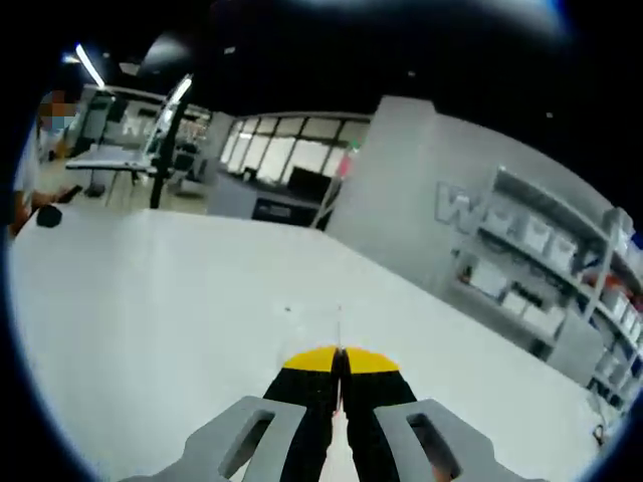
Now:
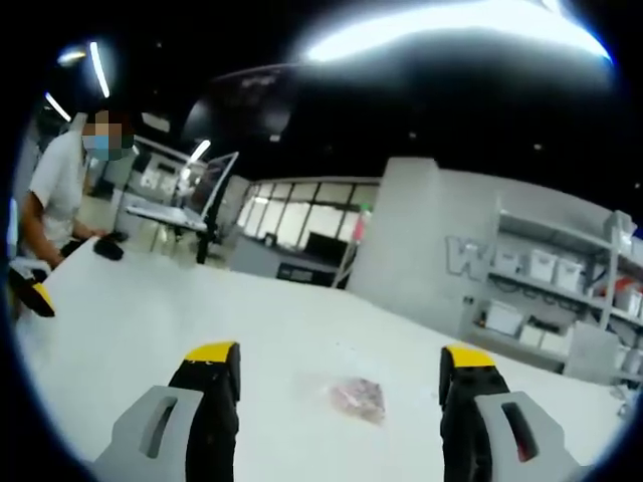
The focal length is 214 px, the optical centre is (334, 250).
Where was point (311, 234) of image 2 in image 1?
[295, 169]
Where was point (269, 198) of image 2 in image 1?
[253, 133]
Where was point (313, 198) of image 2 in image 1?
[300, 133]
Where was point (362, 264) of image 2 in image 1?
[345, 202]
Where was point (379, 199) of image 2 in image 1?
[368, 137]
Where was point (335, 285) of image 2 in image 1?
[315, 223]
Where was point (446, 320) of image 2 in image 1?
[429, 270]
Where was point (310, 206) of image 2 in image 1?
[296, 141]
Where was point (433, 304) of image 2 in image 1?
[417, 251]
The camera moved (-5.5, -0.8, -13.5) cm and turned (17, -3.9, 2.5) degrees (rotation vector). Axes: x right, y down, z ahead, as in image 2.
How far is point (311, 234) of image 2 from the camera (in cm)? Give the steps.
In image 1: (295, 169)
Lens distortion: small
Without the rotation = (295, 169) rotated by (-17, 3.9, -2.5) degrees = (310, 238)
Parallax in y = 238 - 234 = 4 px, too small to triangulate
Depth by eye ≈ 400.6 cm
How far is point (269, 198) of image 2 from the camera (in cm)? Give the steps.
In image 1: (253, 133)
Lens distortion: too large to triangulate
Depth by eye ≈ 551.8 cm
